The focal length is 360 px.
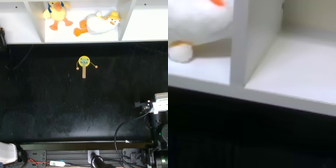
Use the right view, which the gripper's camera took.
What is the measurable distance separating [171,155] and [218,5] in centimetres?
15.4

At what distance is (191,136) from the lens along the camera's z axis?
40.3cm

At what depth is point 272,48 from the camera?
1.343 feet

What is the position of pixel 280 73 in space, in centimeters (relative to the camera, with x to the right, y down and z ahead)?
(2.9, -1.0, 35.2)

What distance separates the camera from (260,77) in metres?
0.34

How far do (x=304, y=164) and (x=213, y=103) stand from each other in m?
0.15

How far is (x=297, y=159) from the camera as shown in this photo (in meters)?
0.37

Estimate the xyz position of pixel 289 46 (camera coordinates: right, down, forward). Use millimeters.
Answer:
(46, -45, 422)

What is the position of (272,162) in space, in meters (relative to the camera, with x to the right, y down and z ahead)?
(0.022, 0.080, 0.367)

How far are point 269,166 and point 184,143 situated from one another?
0.09m

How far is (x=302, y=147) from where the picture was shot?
0.39 m

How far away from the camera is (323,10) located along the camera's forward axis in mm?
472

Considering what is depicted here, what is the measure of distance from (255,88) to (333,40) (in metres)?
0.18

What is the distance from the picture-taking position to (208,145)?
0.39 metres

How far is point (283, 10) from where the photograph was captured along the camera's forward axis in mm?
475

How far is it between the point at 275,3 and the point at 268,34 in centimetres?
4.1

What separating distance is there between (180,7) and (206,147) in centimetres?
14.4

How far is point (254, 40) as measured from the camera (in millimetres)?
326
